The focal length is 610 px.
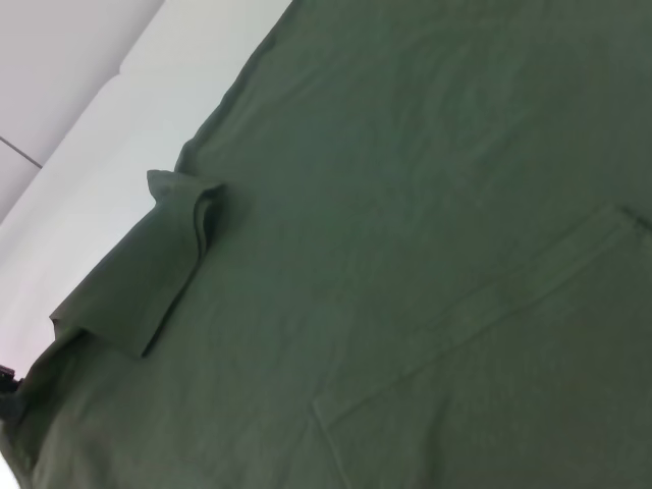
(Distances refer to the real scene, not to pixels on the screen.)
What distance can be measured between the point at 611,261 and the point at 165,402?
286 mm

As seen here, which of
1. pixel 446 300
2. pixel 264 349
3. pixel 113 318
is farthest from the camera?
pixel 113 318

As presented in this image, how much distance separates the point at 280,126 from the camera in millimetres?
515

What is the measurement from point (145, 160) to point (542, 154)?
42.7 centimetres

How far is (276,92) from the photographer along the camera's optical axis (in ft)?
1.803

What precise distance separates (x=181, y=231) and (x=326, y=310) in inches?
6.58

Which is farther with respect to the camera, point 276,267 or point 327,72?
point 327,72

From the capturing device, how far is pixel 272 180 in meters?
0.480

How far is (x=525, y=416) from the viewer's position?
0.269 metres

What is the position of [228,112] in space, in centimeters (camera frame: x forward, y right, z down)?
(57.9, -9.6, -12.6)

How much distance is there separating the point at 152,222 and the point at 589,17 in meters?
0.341

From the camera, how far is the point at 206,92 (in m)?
0.639

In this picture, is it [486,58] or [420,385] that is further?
[486,58]

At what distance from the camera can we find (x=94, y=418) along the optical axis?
0.445 metres

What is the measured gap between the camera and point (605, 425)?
0.815 ft

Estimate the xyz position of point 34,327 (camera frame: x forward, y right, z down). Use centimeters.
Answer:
(58.1, -27.7, 7.5)

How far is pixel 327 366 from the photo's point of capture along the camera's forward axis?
34.7 cm

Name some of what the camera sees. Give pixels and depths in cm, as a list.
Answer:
- shirt (406, 152): 40.7 cm
